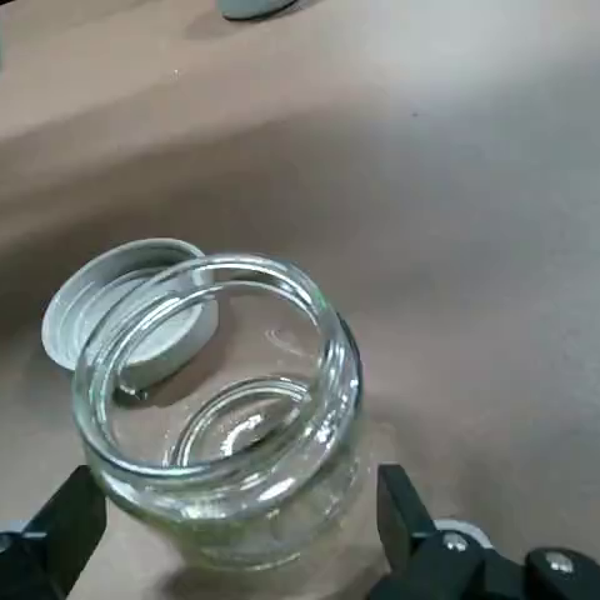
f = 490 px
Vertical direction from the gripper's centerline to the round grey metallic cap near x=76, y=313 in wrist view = Up.
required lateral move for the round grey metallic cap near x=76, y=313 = Left.
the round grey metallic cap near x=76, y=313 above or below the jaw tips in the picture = Above.
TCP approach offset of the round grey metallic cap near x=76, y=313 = 9.6 centimetres.
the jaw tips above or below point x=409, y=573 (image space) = Above.
